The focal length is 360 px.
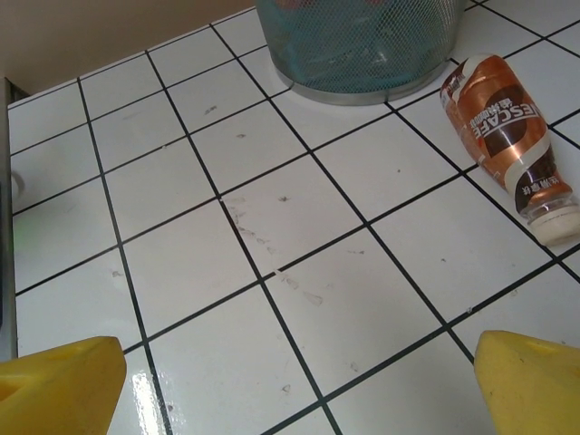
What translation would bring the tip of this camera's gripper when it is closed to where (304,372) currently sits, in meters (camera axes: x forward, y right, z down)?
(0.153, 0.008, 0.070)

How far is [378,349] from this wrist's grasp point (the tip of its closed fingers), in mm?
174

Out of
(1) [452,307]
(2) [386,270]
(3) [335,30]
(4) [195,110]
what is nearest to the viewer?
(1) [452,307]

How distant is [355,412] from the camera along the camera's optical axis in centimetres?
22.9

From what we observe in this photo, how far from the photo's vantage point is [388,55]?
1.067ft

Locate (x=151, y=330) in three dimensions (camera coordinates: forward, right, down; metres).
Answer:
(0.279, -0.108, 0.085)

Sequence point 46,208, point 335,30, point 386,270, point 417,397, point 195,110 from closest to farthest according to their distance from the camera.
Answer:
point 417,397 < point 386,270 < point 335,30 < point 46,208 < point 195,110

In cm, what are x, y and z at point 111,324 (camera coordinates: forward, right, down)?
(28.6, -14.3, 8.3)

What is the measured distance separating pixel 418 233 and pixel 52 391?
0.269 metres

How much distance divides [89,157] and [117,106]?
0.084 meters

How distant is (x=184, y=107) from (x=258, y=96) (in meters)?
0.090

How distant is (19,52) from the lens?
50.7cm

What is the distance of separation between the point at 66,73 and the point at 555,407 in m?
0.680

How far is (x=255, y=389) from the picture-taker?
245 millimetres

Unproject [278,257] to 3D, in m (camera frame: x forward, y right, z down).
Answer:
(0.297, -0.009, 0.030)

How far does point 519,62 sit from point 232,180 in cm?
33.3

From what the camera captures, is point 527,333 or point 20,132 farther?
point 20,132

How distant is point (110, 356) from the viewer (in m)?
0.087

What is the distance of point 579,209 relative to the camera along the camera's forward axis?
0.248m

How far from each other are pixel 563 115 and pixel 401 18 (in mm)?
182

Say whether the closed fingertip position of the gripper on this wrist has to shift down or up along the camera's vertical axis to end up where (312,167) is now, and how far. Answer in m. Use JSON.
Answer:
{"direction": "up", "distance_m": 0.086}

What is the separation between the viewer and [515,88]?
278 mm

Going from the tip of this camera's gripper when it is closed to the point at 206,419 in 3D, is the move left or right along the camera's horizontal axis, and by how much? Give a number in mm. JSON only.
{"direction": "left", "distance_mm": 58}

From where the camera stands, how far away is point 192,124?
1.324 ft

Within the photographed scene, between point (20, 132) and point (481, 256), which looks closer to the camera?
point (481, 256)

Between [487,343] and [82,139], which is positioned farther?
[82,139]

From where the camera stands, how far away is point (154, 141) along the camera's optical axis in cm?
39.8
